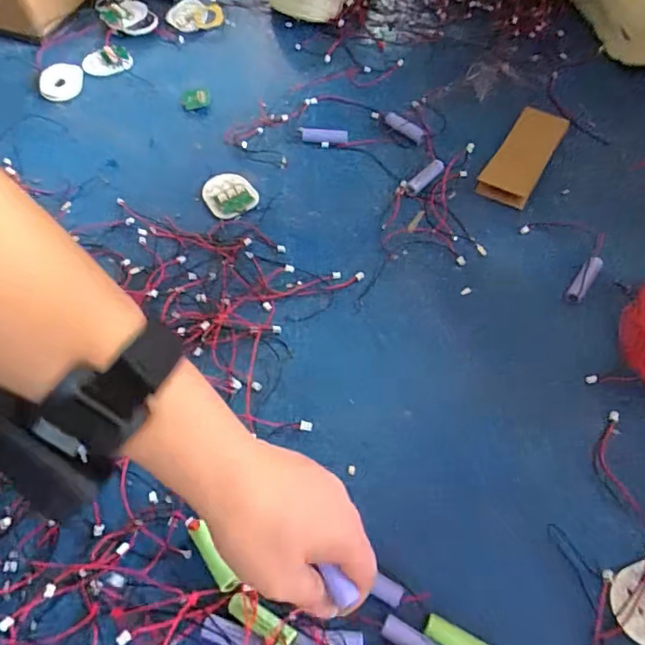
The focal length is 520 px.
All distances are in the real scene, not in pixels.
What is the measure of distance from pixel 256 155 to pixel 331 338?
0.235 meters

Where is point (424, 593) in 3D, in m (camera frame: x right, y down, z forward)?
(0.066, 0.177, 0.339)

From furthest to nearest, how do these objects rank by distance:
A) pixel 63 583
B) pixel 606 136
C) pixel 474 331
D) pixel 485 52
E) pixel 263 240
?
pixel 485 52
pixel 606 136
pixel 263 240
pixel 474 331
pixel 63 583

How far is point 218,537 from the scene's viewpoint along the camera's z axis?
238mm

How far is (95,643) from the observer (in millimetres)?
337

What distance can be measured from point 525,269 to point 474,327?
3.10 inches

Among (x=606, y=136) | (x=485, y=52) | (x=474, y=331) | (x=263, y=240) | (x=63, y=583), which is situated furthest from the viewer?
(x=485, y=52)

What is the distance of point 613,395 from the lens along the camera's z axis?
1.358ft

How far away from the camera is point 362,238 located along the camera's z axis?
50.1 cm

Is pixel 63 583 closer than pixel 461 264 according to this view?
Yes

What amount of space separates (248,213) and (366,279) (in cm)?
14.4

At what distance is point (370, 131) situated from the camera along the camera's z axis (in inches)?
22.49

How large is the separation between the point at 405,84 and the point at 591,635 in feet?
1.824

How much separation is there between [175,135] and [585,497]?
53.7cm

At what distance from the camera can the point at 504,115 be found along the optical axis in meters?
0.571

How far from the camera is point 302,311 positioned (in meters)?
0.463

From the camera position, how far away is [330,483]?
0.273 m

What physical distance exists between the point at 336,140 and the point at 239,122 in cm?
11.4

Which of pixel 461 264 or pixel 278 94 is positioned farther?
pixel 278 94

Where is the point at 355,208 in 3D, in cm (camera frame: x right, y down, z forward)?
(3.3, -11.5, 52.2)

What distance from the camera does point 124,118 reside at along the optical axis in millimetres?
615

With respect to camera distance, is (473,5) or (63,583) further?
(473,5)

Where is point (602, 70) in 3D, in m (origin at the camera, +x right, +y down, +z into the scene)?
(0.331, -0.298, 0.615)
